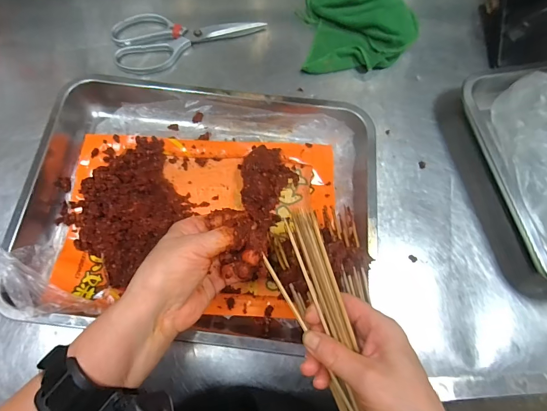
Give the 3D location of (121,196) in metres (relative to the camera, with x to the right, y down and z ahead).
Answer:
(-0.176, -0.011, 0.378)

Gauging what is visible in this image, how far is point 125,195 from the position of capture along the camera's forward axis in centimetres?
38.0

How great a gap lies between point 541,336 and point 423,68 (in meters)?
0.371

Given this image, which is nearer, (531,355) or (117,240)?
(117,240)

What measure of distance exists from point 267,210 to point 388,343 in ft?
0.661

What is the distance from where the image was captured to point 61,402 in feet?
0.720

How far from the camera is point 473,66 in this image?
1.684ft

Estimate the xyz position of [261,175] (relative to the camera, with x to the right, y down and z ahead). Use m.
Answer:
(-0.016, -0.037, 0.410)

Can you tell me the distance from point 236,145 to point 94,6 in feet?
1.139

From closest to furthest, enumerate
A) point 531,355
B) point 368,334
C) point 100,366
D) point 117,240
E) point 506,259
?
point 100,366, point 368,334, point 117,240, point 531,355, point 506,259

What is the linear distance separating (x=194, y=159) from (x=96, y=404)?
10.94 inches

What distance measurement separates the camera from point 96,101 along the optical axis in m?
0.420

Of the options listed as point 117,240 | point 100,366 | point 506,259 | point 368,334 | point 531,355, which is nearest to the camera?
point 100,366

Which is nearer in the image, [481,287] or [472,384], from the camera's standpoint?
[472,384]

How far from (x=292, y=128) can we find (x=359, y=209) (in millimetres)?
136

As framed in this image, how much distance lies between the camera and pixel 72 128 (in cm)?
40.6

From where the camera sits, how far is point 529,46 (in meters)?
0.561

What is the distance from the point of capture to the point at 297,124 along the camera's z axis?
440 mm

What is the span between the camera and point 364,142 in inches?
16.59

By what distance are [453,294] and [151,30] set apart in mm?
532

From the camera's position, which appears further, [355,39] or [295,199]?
[355,39]

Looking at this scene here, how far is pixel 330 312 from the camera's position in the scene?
0.935 feet

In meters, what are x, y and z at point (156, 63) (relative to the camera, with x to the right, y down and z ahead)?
(-0.170, -0.207, 0.468)
